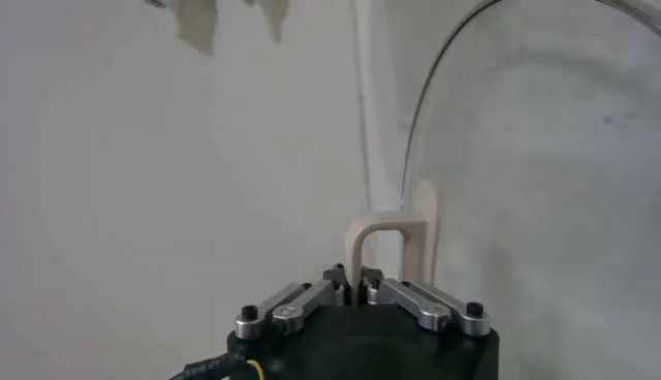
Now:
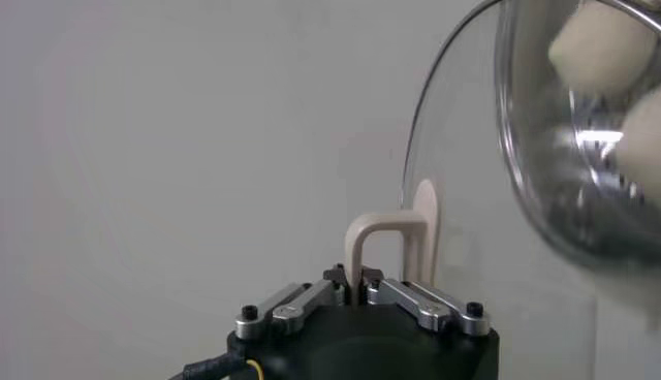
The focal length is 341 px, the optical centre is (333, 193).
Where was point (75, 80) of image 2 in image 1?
out of view
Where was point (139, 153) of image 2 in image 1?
out of view
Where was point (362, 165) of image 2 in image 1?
[121, 52]
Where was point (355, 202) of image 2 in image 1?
[120, 94]
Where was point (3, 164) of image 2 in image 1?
out of view
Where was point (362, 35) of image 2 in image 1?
out of view
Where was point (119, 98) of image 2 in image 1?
out of view
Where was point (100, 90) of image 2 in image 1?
out of view
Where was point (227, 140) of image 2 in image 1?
out of view
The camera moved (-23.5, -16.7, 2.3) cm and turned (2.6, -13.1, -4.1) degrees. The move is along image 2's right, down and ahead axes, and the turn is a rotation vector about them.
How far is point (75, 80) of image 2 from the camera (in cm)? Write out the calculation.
Same point in image 1: out of view, so can't triangulate
Depth ≈ 59.8 cm
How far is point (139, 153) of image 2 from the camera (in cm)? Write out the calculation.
Same point in image 1: out of view, so can't triangulate
Depth ≈ 60.9 cm
